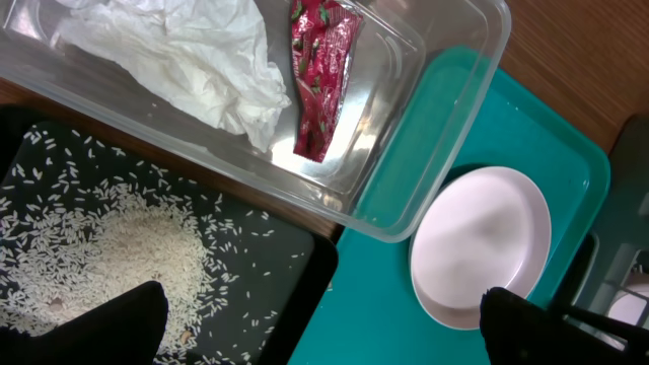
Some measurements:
Q1. How does the arm need to move the fingertips, in the gripper frame, to reach the white tissue at column 188, row 45? No need to be exact.
A1. 10cm left, 6cm up and 18cm forward in the hand's frame.

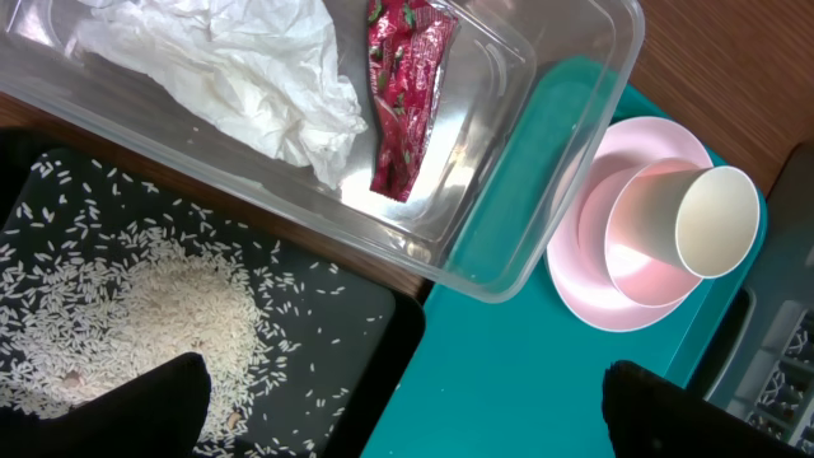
Q2. How does the arm need to move the fingertips, in the gripper frame, to reach the teal tray at column 499, row 395? No need to be exact.
A2. 8cm right, 22cm down and 19cm forward in the hand's frame.

